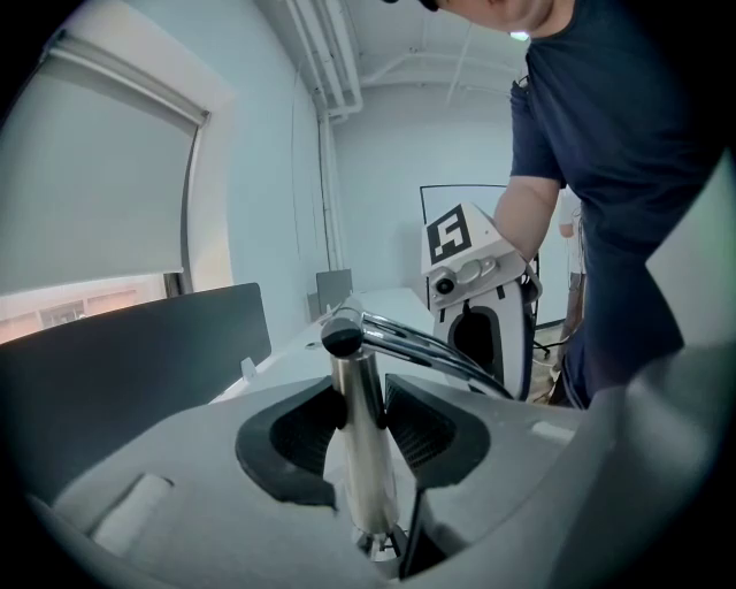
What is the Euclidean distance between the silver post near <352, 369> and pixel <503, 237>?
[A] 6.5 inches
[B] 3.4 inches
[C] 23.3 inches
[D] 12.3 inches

[A]

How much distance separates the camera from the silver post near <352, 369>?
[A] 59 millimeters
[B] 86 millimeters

[B]

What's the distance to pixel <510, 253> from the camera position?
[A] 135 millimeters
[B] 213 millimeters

[A]

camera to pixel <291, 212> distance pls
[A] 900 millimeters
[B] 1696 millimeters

[A]

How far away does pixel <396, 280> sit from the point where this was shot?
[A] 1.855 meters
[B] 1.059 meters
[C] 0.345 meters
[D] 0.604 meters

[A]

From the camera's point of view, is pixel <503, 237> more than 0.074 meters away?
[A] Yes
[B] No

[A]

